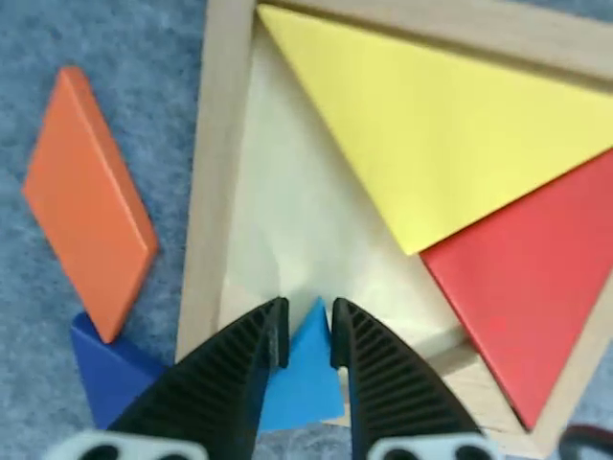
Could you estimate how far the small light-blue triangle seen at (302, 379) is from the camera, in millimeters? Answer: 118
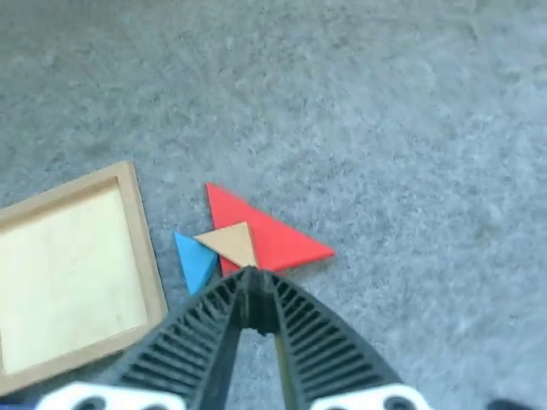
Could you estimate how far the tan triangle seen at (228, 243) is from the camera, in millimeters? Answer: 227
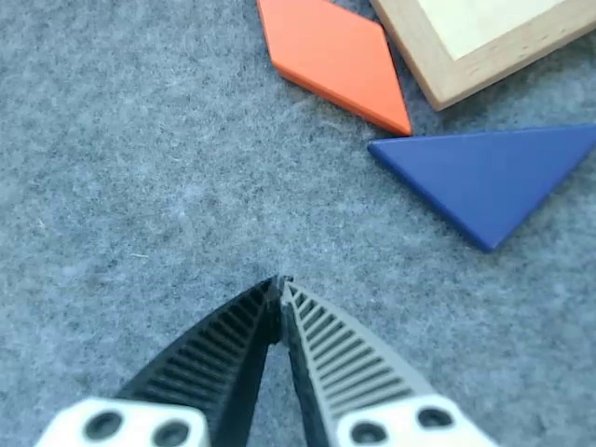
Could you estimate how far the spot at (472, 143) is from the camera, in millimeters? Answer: 121
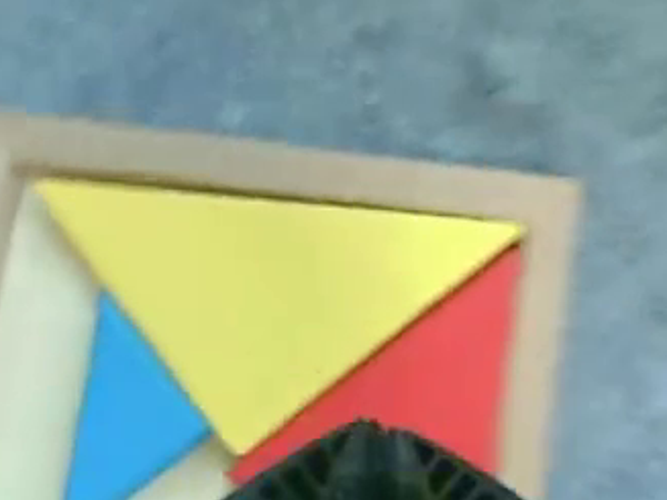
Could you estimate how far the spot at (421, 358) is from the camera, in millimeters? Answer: 174
